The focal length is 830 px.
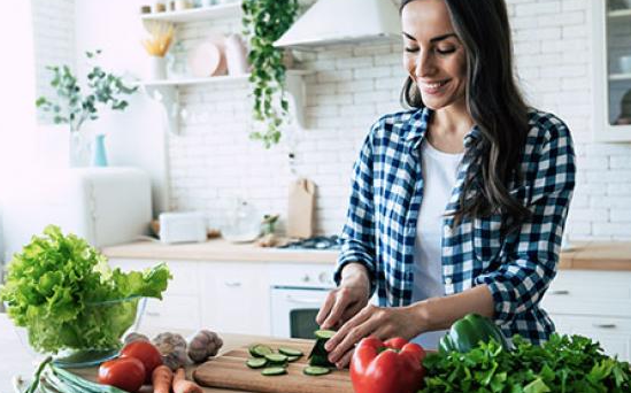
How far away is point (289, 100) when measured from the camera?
494cm

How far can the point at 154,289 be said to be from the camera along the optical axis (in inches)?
77.5

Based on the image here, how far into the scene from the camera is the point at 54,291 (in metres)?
1.87

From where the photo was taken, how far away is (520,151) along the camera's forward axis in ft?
6.90

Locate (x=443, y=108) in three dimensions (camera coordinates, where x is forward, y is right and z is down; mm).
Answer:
(2247, 347, -239)

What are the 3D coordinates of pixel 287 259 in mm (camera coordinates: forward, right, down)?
(4303, -142, 324)

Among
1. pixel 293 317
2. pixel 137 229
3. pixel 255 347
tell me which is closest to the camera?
pixel 255 347

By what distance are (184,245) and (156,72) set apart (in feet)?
3.72

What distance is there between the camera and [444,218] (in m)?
2.17

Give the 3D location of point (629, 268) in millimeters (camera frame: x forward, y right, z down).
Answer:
(3548, 1365, 312)

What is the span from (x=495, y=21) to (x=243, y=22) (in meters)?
2.94

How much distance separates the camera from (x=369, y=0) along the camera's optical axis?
4290 mm

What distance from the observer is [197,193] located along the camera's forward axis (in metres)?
5.43

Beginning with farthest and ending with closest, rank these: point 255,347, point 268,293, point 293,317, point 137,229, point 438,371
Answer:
point 137,229
point 268,293
point 293,317
point 255,347
point 438,371

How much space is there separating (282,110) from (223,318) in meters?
1.31

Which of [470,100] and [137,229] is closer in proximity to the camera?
[470,100]

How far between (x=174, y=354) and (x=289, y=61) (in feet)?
10.2

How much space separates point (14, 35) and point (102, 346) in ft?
12.1

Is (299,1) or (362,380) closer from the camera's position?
(362,380)

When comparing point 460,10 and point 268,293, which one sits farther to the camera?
point 268,293

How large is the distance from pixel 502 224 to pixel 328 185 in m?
2.88

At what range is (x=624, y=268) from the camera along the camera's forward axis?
11.7ft

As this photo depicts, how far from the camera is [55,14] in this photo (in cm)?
559
